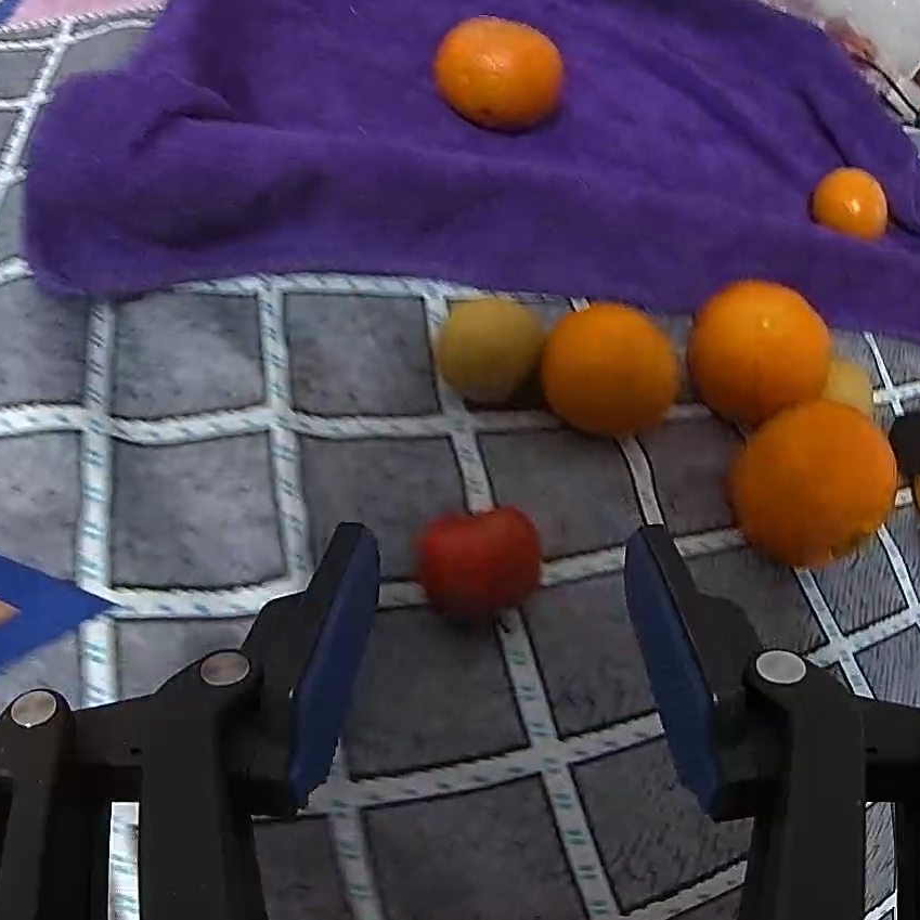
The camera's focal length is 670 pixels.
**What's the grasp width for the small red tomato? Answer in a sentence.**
I'd say 2.3 centimeters.

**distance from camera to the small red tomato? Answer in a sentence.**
It's roughly 11.7 centimeters from the lens.

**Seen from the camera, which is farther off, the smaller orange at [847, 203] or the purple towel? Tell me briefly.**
Probably the smaller orange.

